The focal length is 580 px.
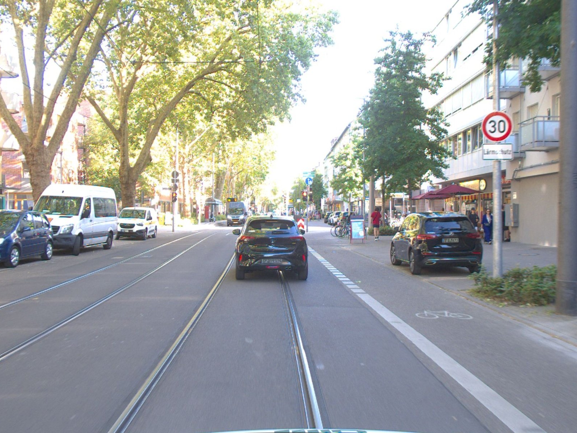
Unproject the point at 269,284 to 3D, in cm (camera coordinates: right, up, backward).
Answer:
(-42, -140, -1254)

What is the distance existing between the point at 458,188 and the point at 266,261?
24.3m

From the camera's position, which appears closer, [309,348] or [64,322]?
[309,348]

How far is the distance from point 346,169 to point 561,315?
2072 inches

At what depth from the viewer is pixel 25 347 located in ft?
22.4

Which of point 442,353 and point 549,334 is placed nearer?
point 442,353

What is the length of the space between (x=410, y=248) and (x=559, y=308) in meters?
6.66

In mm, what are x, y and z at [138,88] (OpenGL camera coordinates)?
(-11574, 9396, -44968)

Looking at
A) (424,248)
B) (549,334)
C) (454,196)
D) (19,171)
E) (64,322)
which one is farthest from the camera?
(19,171)

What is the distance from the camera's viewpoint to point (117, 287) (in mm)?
12058

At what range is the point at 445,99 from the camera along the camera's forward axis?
1545 inches

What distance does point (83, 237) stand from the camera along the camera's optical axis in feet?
73.3

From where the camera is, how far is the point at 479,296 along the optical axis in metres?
11.2

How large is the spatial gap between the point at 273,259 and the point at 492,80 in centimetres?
1847

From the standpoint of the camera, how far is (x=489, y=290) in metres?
11.3

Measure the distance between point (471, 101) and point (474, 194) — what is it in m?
5.89

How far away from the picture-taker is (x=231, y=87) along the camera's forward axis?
40.2 meters

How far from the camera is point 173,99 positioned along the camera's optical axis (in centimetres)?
4829

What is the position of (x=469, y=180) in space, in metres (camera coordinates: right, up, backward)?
(11.67, 2.22, -37.53)

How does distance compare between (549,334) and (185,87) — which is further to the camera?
(185,87)

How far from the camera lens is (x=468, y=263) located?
14.9 metres

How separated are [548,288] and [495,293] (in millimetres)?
1074

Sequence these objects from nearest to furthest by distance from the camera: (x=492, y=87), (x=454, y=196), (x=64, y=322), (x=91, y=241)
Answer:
1. (x=64, y=322)
2. (x=91, y=241)
3. (x=492, y=87)
4. (x=454, y=196)
